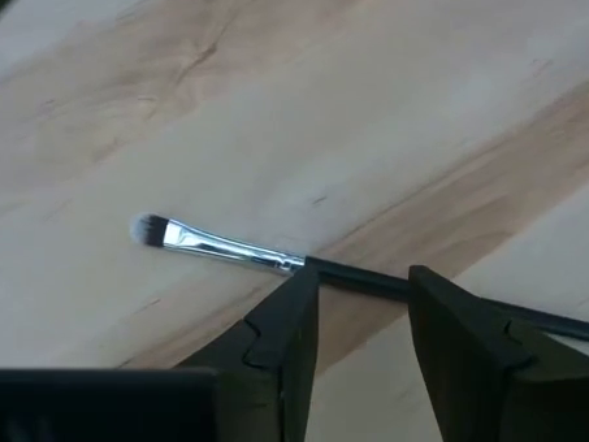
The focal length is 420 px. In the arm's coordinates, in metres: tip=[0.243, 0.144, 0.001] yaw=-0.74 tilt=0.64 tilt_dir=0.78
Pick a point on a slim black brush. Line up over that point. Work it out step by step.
Slim black brush: at (356, 277)
Going straight down, the gripper lands at: (361, 292)
Offset right in the image ≈ -0.001 m
Offset up in the image ≈ 0.004 m
Image right, in the arm's axes = (cos(yaw), sin(yaw)) = (cos(-0.74), sin(-0.74)) = (0.738, -0.674)
Image up, in the arm's axes = (-sin(yaw), cos(yaw)) = (0.674, 0.738)
Move = offset right * image right + offset up * image up = -0.001 * (0.738, -0.674) + 0.004 * (0.674, 0.738) = (0.002, 0.004) m
Target = tip + move = (0.243, 0.144) + (0.002, 0.004) = (0.245, 0.148) m
Length of the move = sqrt(0.002^2 + 0.004^2) = 0.004 m
Already lined up (within 0.02 m)? 0.004 < 0.02, so yes
